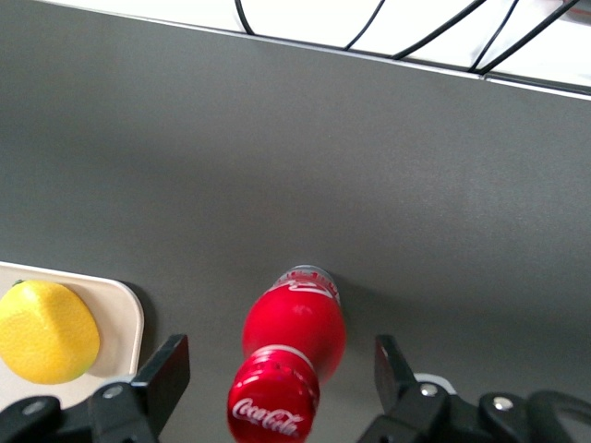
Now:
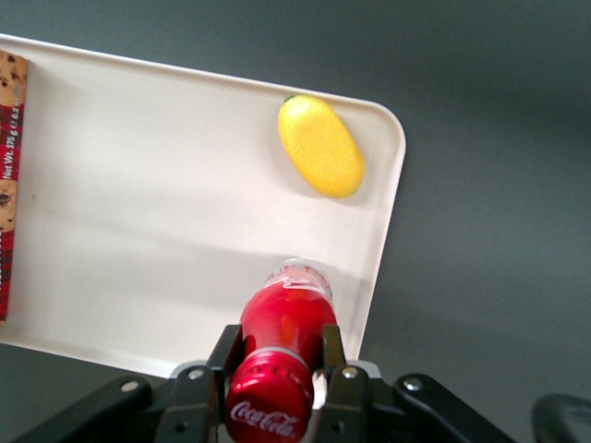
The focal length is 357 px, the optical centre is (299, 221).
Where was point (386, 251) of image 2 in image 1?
hidden
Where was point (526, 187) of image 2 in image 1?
hidden
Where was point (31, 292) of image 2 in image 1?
out of view
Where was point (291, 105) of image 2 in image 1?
[8, 297]
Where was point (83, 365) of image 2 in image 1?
out of view
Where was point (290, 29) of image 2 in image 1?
[39, 210]
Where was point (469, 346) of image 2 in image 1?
out of view
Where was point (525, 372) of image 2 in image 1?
out of view
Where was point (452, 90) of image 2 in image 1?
[191, 262]
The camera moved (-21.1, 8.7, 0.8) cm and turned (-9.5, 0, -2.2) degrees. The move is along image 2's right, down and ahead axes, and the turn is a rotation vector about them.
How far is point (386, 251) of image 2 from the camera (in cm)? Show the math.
Match in image 1: hidden, so can't triangulate
Depth ≈ 30.6 cm
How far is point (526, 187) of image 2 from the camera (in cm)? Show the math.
Match in image 1: hidden, so can't triangulate
Depth ≈ 29.2 cm
